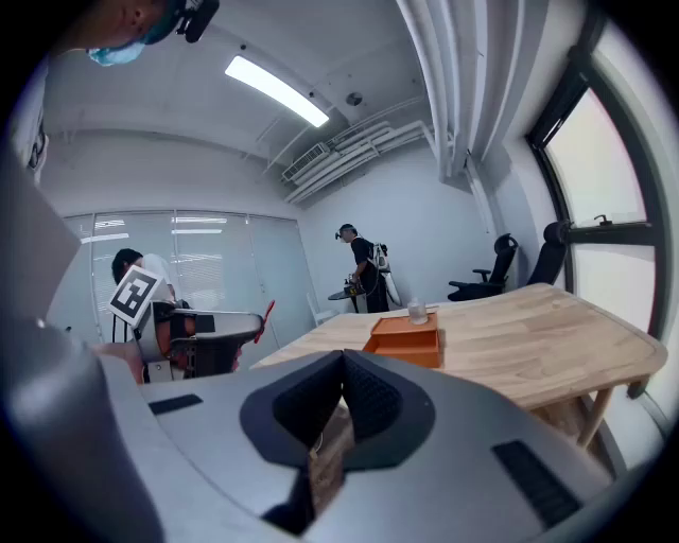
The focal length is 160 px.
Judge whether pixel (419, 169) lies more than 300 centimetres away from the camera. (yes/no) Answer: no
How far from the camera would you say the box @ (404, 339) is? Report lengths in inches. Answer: Its depth is about 20.9 inches.
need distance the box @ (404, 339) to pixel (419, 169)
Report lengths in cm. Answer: Approximately 256.9 centimetres.
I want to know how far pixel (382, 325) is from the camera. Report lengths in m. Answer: Maybe 0.640 metres.
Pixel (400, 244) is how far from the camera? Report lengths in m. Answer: Maybe 2.357 metres.
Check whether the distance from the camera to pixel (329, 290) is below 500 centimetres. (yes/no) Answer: yes
